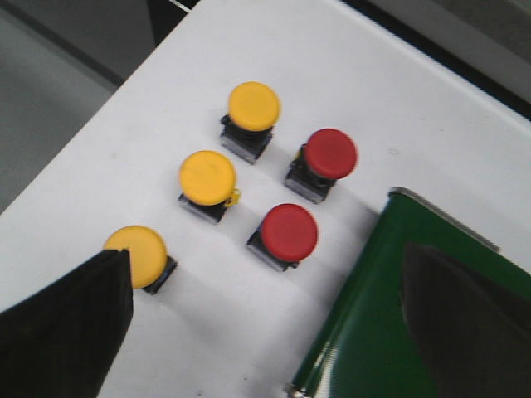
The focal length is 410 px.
what is distance between the yellow button at <253, 103> and the red button at <288, 232>
No need to be exact.

4 inches

distance from camera to the yellow button at <253, 103>? No need to be exact.

11 inches

Guess how far the red button at <288, 232> is from the lens. No need to be exact.

10 inches

Is the yellow button at <253, 103> small enough across to fit a 3 inches opening? Write 1 for yes and 0 for no.

1

